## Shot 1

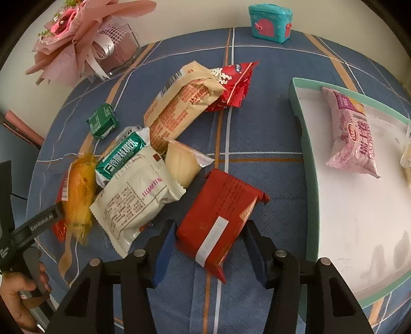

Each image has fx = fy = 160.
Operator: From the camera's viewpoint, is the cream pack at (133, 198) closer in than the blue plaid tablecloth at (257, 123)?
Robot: yes
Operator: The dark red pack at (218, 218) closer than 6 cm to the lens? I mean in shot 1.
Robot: no
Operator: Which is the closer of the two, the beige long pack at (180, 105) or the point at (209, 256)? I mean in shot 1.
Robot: point at (209, 256)
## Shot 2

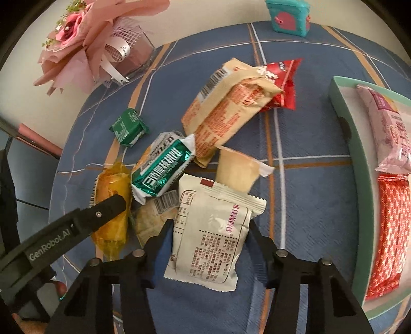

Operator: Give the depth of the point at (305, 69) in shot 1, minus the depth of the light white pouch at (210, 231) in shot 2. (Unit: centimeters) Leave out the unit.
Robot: 6.0
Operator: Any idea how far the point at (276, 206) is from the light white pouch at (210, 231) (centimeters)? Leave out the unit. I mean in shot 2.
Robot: 5.7
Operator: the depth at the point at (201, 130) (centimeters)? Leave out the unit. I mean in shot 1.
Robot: 16.1
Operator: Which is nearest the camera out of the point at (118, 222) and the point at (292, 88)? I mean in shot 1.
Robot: point at (118, 222)
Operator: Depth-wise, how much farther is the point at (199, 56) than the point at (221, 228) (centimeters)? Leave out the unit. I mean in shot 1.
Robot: 10.9
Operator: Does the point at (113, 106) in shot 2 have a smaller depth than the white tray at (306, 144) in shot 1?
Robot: no
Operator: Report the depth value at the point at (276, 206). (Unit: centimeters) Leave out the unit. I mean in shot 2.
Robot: 11.8
